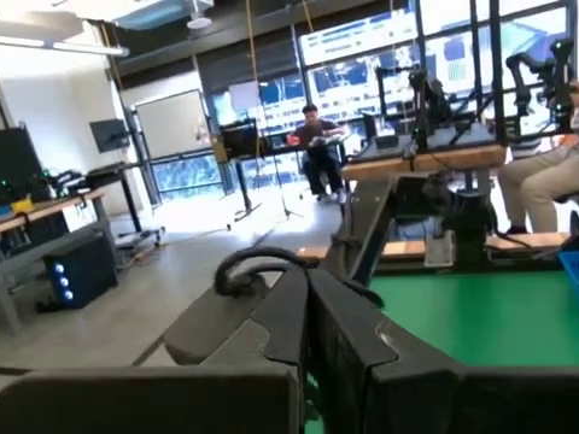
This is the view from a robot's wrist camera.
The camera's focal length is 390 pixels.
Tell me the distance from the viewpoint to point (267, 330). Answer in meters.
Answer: 0.07 meters
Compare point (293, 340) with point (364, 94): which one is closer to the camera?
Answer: Point (293, 340)
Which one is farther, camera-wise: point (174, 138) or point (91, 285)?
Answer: Point (174, 138)
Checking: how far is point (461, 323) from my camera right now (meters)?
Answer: 0.58 meters
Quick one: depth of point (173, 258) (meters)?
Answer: 3.63 meters
